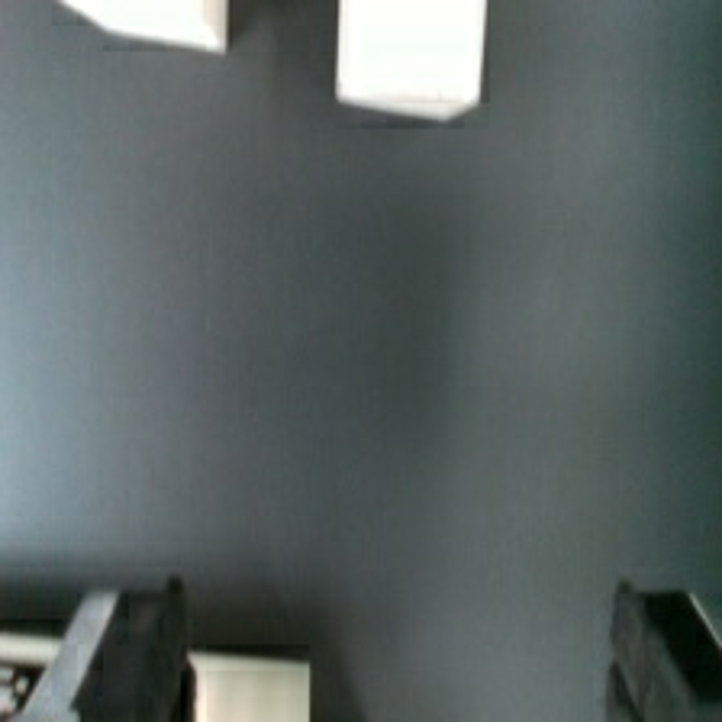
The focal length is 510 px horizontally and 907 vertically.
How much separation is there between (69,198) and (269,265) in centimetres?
5.2

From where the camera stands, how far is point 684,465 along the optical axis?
15.9cm

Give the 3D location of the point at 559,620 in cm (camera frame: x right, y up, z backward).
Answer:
(6.1, -4.7, -16.1)

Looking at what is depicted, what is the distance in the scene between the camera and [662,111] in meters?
0.146

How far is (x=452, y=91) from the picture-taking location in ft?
0.349

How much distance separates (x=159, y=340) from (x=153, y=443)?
0.65 inches

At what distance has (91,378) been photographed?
139mm

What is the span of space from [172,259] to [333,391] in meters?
0.048

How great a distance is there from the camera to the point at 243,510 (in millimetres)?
146

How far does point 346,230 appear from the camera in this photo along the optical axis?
0.141 metres

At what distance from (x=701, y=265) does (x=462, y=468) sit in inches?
3.09

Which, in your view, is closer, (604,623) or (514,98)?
(514,98)

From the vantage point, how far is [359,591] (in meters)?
0.152

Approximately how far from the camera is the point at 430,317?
0.146 metres

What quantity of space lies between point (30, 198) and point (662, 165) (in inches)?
6.83

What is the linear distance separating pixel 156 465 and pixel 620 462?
0.451 feet

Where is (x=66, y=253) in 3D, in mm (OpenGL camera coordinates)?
(-79, 15, -135)

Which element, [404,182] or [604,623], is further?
[604,623]

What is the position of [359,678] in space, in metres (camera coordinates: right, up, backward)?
(-0.002, -0.055, -0.155)

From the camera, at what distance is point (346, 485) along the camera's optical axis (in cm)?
14.9
